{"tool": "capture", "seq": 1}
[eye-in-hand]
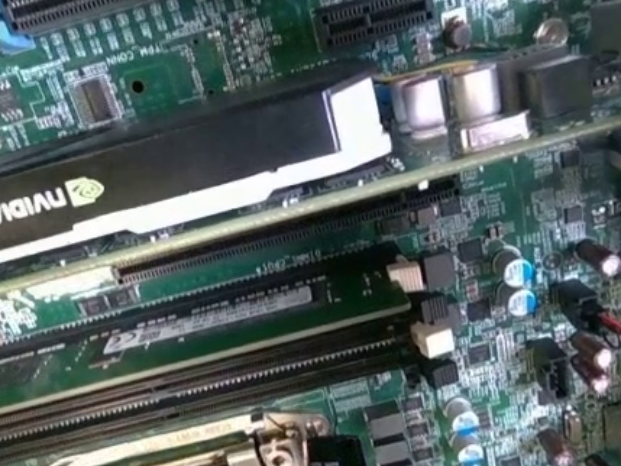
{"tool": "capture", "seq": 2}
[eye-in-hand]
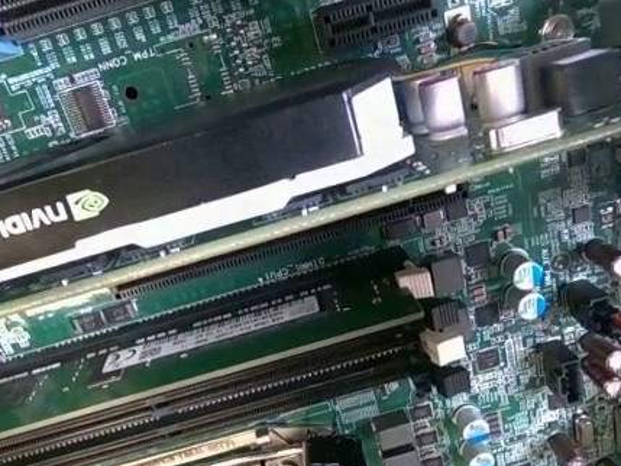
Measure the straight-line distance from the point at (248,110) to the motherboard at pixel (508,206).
10.2 cm
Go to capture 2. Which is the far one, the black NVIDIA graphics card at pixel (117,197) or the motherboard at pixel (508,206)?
the motherboard
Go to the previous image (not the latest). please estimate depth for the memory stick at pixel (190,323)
14.0 cm
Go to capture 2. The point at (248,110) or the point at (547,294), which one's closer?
the point at (248,110)
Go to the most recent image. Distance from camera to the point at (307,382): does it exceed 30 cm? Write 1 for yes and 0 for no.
0
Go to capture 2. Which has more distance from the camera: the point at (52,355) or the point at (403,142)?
the point at (52,355)
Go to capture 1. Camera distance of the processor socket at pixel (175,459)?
17.0 cm
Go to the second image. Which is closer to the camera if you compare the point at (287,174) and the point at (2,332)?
the point at (287,174)
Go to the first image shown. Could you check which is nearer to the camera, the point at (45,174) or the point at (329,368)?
the point at (45,174)
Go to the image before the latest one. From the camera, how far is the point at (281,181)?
7.6 cm
